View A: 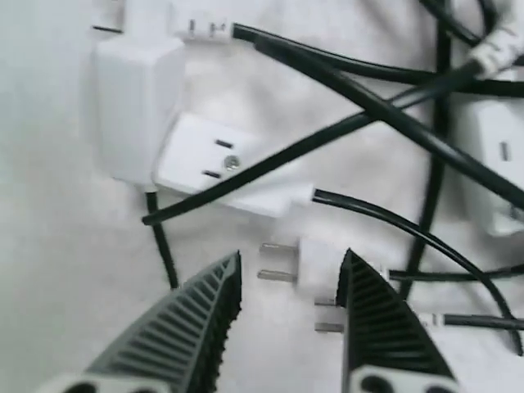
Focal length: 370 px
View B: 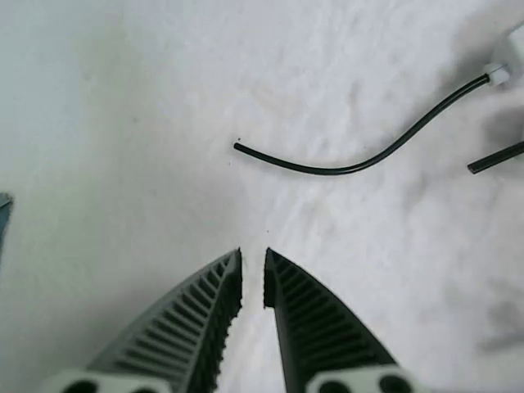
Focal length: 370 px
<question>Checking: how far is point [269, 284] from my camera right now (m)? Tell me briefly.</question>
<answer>Its depth is about 0.117 metres.</answer>
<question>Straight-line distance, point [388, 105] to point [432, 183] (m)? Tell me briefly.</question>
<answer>approx 0.038 metres</answer>
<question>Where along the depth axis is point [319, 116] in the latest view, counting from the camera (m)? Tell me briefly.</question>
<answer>It's about 0.162 metres away.</answer>
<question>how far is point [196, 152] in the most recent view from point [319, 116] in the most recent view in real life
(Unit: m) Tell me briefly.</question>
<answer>roughly 0.056 metres</answer>
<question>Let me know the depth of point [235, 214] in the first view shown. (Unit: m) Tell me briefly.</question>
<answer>Depth: 0.152 metres.</answer>
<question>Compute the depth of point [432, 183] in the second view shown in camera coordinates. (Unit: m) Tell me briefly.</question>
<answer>Roughly 0.155 metres.</answer>
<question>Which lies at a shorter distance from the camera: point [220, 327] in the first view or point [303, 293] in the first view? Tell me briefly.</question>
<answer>Point [220, 327] in the first view, I think.</answer>
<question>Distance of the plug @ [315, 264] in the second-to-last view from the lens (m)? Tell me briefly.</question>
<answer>About 0.156 metres.</answer>
